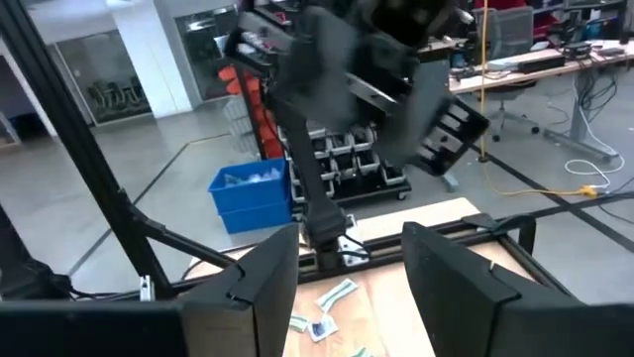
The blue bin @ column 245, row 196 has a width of 0.57 metres.
